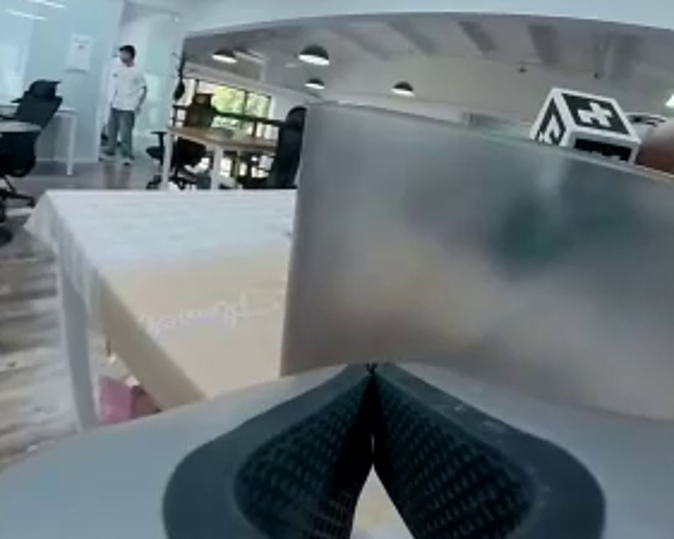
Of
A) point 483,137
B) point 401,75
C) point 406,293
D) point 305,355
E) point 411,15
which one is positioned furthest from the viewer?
point 401,75

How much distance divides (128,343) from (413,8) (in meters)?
3.793

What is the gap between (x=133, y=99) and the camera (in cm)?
507.3

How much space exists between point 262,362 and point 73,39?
6517 millimetres

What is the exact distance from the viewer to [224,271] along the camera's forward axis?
59.0cm

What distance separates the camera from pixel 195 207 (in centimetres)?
88.8

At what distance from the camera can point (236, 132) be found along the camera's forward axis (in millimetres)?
3935

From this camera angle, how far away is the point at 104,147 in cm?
542.7

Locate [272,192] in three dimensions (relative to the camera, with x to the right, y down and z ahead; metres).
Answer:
(-0.210, -0.242, 1.140)

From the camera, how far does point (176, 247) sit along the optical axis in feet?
2.122

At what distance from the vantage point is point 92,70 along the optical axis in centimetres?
466.5

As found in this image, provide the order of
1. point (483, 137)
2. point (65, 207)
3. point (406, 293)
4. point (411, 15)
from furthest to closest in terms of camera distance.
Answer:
point (411, 15)
point (65, 207)
point (406, 293)
point (483, 137)

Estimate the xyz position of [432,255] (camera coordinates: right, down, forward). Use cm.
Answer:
(5.7, -0.8, 21.3)

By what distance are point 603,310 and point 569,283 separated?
3.0 cm

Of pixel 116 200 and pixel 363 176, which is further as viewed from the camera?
pixel 116 200

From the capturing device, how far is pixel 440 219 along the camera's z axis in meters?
0.202

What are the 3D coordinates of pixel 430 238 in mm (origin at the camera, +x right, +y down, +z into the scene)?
(55, -17, 209)

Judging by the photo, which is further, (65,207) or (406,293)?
(65,207)

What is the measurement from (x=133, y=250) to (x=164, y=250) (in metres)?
0.054

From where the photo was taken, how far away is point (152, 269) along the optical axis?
553 mm

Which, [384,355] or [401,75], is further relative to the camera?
[401,75]

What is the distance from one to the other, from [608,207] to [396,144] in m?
0.126

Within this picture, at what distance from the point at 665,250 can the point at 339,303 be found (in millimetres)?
207
